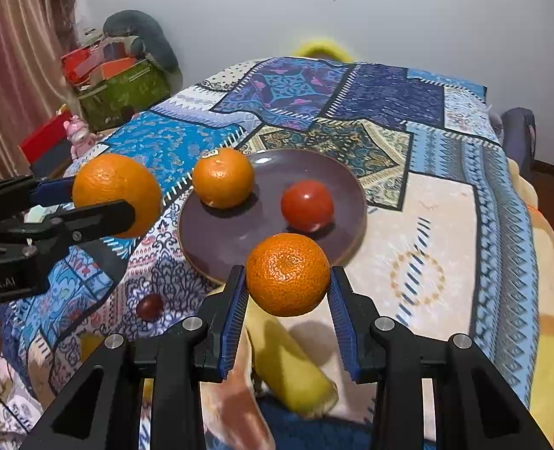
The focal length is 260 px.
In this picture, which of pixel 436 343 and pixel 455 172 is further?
pixel 455 172

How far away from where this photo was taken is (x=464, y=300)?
7.38 inches

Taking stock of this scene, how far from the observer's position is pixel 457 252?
0.217 m

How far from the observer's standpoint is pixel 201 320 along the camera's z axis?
78mm

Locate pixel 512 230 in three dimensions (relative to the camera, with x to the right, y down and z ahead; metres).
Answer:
(0.268, 0.011, 0.213)

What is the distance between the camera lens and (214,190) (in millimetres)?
263

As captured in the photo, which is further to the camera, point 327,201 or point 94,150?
point 94,150

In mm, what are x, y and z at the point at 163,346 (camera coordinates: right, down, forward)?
(-33, 35, 66)

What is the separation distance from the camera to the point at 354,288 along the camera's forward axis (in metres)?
0.216

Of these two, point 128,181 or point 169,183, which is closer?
point 128,181

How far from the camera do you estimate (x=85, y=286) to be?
229 mm

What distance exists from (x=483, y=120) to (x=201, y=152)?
0.482 meters

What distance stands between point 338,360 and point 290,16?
1.385 meters

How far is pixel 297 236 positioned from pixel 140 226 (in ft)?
0.319

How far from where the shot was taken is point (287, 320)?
20.3 centimetres

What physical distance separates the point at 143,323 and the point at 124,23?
1708 millimetres

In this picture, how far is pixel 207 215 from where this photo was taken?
0.941ft

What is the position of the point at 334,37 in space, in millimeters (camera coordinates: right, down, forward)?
(274, -902, 1022)

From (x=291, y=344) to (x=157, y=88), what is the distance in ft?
5.642

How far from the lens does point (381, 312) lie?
0.201 metres

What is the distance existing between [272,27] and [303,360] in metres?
1.411

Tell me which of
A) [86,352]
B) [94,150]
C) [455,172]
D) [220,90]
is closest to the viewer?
[86,352]

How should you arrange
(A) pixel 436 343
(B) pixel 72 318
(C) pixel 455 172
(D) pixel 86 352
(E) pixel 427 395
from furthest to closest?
(C) pixel 455 172
(B) pixel 72 318
(D) pixel 86 352
(E) pixel 427 395
(A) pixel 436 343
